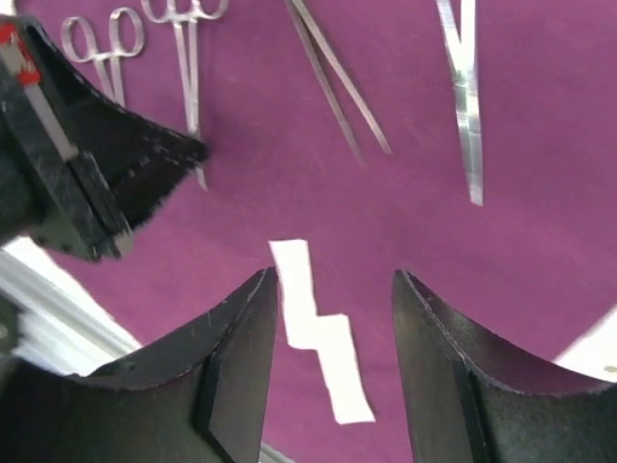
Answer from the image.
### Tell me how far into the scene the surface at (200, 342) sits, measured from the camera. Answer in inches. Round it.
4

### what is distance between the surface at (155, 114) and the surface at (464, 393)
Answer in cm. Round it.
28

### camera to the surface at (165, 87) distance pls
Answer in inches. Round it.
12

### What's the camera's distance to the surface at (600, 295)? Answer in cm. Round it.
21

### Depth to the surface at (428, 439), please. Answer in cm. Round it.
9

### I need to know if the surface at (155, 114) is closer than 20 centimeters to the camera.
no

